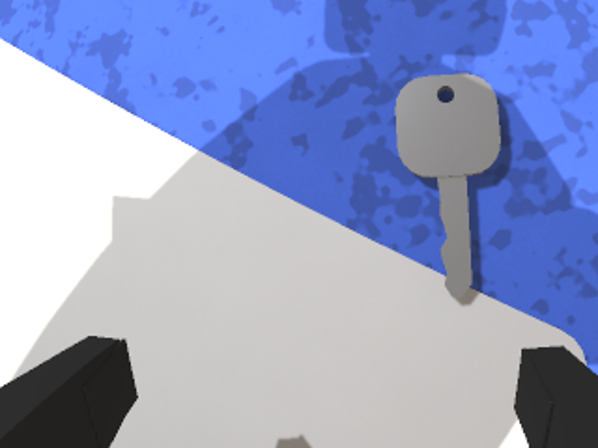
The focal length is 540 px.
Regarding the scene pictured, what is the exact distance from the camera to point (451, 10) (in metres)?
0.12

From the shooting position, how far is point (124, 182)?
0.14 m

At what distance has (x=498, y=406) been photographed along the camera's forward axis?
113 mm

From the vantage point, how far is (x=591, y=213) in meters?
0.11

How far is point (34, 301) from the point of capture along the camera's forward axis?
150mm

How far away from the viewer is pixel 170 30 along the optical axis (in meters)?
0.14

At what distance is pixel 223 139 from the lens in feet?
0.44

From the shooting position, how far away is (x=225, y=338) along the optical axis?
5.20 inches

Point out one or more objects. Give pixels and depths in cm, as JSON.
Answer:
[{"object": "key", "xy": [449, 154], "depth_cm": 11.4}]
